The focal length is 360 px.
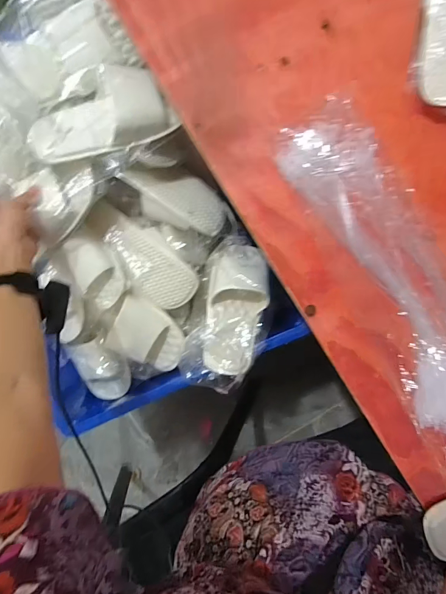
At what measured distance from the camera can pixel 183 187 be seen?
629 mm

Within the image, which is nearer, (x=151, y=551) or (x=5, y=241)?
(x=5, y=241)

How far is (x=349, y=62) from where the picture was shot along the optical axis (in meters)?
0.482

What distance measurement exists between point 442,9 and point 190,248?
1.438 ft

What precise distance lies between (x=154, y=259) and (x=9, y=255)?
208 millimetres

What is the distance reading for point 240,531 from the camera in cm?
41.1

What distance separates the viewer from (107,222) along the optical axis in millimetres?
622

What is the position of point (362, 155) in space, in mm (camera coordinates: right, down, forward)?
(179, -179, 468)

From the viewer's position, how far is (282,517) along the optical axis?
0.417 metres

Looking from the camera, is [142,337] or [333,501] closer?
[333,501]

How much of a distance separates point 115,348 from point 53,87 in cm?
41.1

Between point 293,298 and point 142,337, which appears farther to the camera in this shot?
point 142,337

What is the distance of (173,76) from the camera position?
49.0cm

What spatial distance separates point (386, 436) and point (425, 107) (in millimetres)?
429

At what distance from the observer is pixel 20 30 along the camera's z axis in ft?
1.684

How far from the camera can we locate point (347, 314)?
476 mm

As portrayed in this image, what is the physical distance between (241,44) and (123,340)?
0.471 m

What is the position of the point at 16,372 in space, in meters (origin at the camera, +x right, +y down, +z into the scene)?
(-0.191, 0.072, 0.338)

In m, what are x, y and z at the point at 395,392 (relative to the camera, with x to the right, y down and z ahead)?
(0.227, 0.127, 0.465)

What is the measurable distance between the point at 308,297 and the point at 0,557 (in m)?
0.395

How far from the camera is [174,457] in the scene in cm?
100.7
